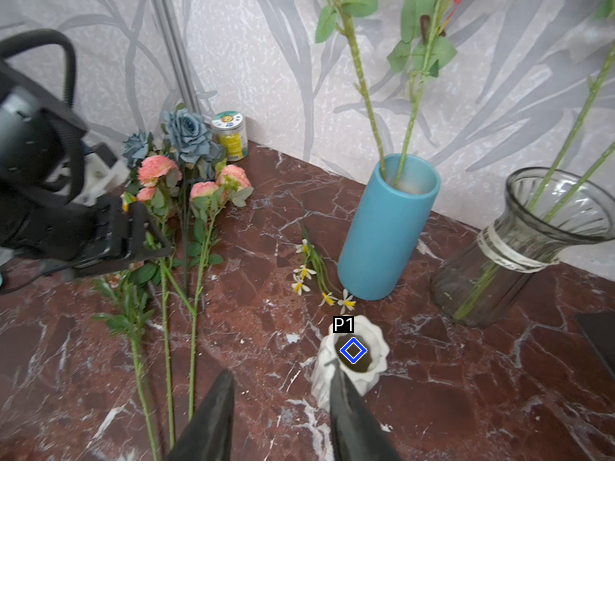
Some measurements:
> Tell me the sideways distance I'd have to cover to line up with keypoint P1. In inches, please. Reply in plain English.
2.8 inches right or so.
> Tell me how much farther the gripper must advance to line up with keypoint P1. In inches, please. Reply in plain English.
Roughly 4.7 inches ahead of the tips.
